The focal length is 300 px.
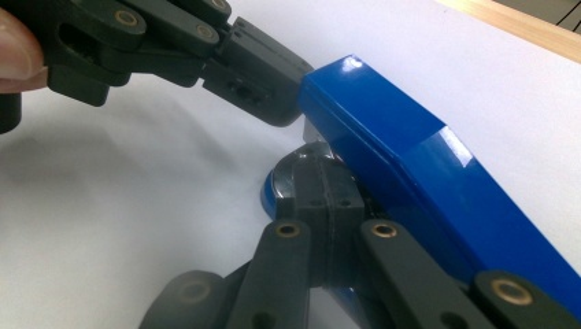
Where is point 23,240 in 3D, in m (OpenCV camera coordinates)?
(-0.106, 0.031, 0.118)

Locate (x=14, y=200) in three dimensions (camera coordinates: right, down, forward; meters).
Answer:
(-0.120, 0.016, 0.129)

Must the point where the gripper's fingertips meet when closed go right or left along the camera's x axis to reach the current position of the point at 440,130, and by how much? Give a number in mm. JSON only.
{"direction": "right", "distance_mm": 32}

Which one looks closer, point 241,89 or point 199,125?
point 241,89

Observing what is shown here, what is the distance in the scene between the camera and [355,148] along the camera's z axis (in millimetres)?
82

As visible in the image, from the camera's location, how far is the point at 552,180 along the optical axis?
0.468 ft

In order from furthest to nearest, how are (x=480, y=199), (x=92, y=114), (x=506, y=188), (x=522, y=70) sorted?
(x=522, y=70)
(x=92, y=114)
(x=506, y=188)
(x=480, y=199)

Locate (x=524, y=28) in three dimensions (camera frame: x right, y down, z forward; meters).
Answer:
(0.217, -0.126, 0.274)

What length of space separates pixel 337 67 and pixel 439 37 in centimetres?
16.8

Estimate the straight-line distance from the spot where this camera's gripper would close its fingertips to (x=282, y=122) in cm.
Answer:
2.5

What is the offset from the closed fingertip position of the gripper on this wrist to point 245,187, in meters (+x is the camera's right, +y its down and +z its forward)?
(-0.029, 0.004, 0.023)

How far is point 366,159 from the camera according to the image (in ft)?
0.269

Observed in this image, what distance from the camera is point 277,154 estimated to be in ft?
0.485

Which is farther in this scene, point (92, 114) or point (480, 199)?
point (92, 114)

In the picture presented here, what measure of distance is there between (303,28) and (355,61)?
0.471 feet

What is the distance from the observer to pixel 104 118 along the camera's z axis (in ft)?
0.526

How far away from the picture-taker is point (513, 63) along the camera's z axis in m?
0.200

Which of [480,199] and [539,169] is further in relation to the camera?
[539,169]

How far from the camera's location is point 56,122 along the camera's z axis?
0.517ft

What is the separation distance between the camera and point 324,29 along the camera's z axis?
0.222 m

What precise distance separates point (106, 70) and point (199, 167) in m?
0.068

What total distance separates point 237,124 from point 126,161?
5.7 cm

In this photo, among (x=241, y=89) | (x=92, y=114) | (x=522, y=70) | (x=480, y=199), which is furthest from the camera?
(x=522, y=70)

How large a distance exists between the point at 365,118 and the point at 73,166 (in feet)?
0.451

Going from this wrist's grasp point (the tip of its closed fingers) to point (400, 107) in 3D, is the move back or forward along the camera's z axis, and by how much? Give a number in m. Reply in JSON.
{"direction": "back", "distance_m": 0.027}

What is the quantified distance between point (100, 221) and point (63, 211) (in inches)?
0.70

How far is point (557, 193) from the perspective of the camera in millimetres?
138
